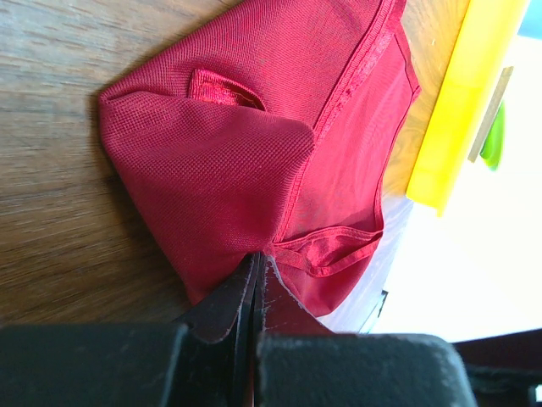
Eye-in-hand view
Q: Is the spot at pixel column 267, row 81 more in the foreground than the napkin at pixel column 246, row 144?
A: Nope
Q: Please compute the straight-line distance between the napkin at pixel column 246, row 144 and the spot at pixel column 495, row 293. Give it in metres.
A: 0.776 metres
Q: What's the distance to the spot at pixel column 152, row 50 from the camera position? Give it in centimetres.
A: 8.4 centimetres
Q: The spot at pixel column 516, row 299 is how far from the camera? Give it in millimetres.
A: 666 millimetres
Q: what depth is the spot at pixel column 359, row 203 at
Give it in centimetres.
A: 27.7 centimetres
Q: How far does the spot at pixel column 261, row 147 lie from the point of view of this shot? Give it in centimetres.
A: 9.7 centimetres
